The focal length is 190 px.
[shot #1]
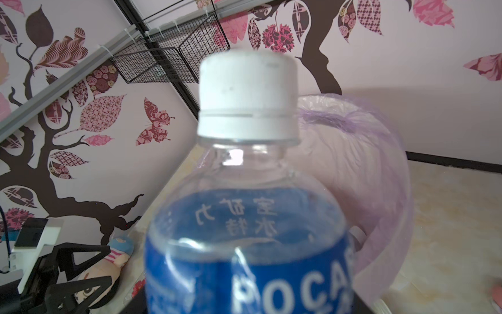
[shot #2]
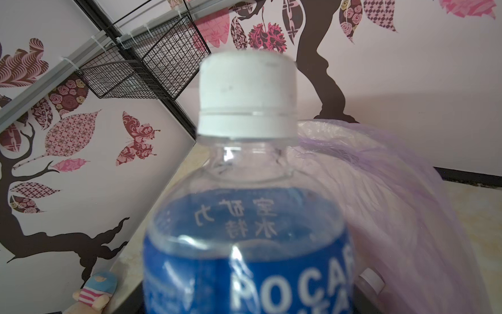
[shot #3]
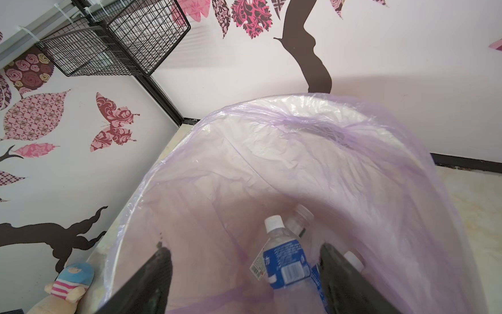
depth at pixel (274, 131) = 25.8 centimetres
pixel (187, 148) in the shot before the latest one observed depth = 84.7 centimetres
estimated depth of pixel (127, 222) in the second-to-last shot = 70.2 centimetres
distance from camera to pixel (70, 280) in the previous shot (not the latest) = 59.7 centimetres
